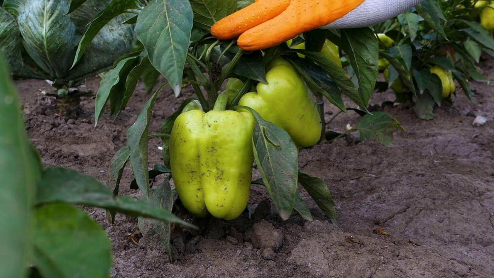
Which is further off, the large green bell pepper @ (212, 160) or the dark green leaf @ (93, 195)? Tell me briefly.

The large green bell pepper is further away.

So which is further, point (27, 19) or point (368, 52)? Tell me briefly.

Point (27, 19) sits farther back.

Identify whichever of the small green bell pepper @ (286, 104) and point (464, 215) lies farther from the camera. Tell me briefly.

That would be point (464, 215).

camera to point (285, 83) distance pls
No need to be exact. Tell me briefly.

The camera is 722 mm from point (285, 83).

